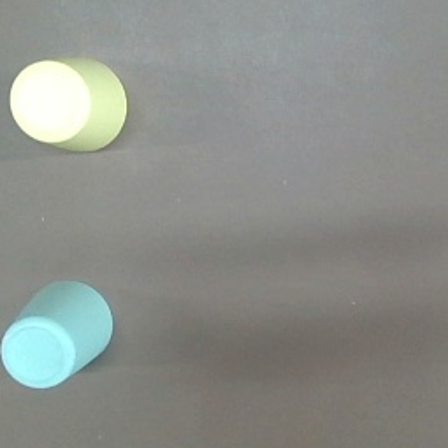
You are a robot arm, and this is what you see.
Prompt: Report the longest visible dimension of the blue cup located at (64,325). Answer in cm. Use a full sentence.
Response: In real life, the blue cup located at (64,325) is about 9.7 centimeters long.

Prompt: Give me the width of the blue cup located at (64,325), please. Answer in cm. Use a full sentence.
Response: The physical width of the blue cup located at (64,325) comes out to 6.3 centimeters.

Prompt: Depth to the blue cup located at (64,325), please. Answer in cm. Use a full sentence.
Response: The camera is separated from the blue cup located at (64,325) by 51.1 centimeters.

